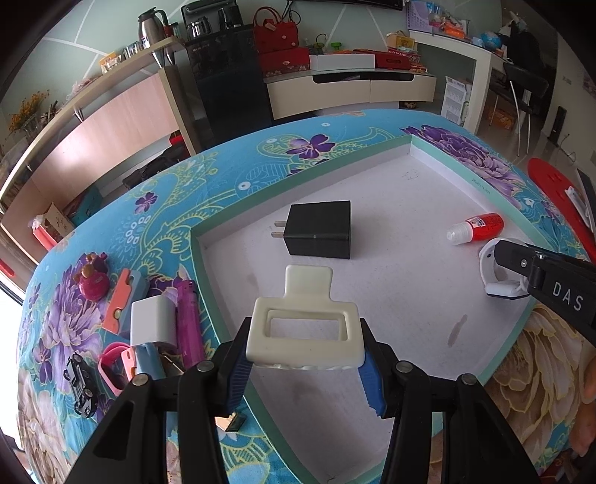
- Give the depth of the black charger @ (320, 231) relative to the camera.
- about 0.169 meters
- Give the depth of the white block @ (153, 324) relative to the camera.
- about 0.151 meters
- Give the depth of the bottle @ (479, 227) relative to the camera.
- about 0.162 meters
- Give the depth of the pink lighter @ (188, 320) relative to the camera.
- about 0.170 meters
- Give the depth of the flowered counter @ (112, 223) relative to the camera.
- about 0.261 meters
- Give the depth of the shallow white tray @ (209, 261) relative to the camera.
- about 0.201 meters
